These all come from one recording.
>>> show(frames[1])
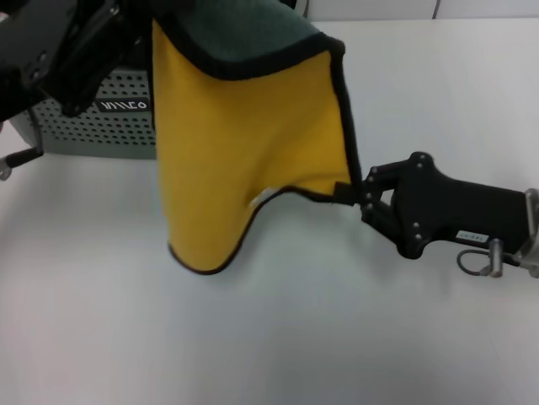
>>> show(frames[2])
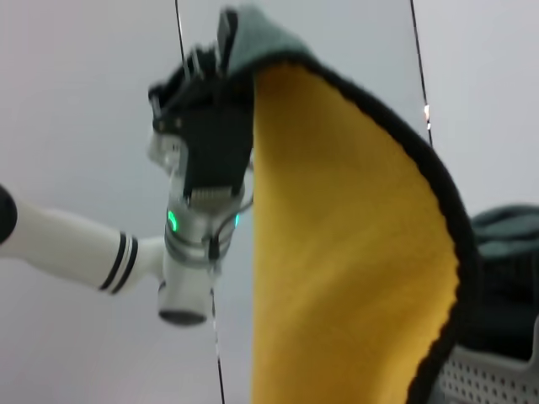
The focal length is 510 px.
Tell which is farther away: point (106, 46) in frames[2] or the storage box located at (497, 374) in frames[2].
Point (106, 46) in frames[2].
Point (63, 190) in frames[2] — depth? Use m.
0.752m.
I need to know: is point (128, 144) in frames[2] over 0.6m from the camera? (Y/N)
Y.
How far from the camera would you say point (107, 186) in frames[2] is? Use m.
0.766m.
